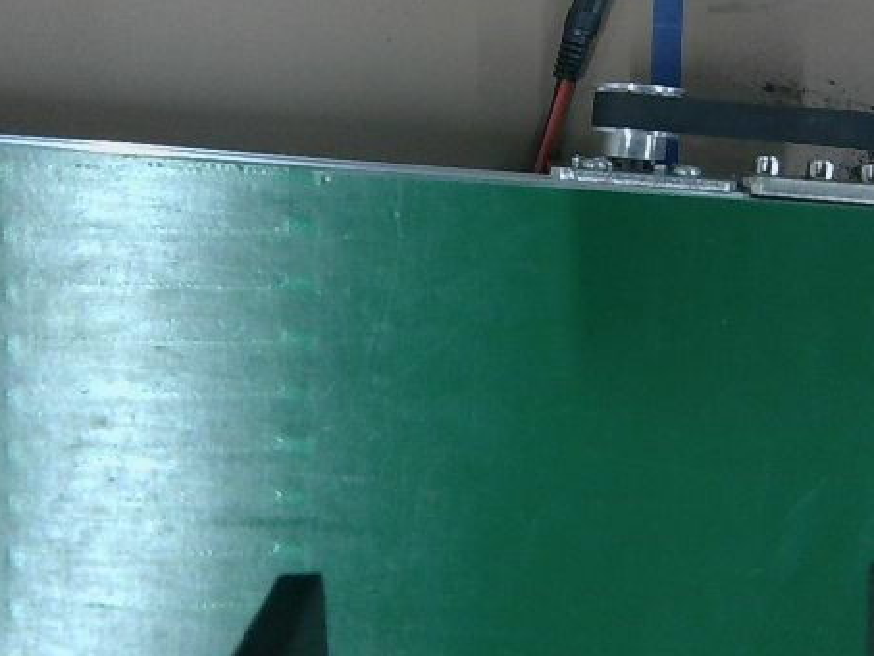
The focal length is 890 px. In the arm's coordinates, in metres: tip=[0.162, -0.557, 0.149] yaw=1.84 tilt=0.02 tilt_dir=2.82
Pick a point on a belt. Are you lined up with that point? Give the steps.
Belt: at (480, 429)
Where the gripper would land: (567, 449)
Gap right in the picture ≈ -0.023 m
Gap up in the picture ≈ 0.006 m
Picture right, in the arm's axes = (cos(yaw), sin(yaw)) = (cos(1.84), sin(1.84)) = (-0.266, 0.964)
Picture up, in the arm's axes = (-sin(yaw), cos(yaw)) = (-0.964, -0.266)
Move = gap right × picture right + gap up × picture up = -0.023 × (-0.266, 0.964) + 0.006 × (-0.964, -0.266) = (0.000, -0.024) m
Target = tip + move = (0.162, -0.557) + (0.000, -0.024) = (0.162, -0.581) m
Length of the move = √(0.000² + (-0.024)²) = 0.024 m
Lined up (within 0.02 m)? 0.024 ≥ 0.02, so no
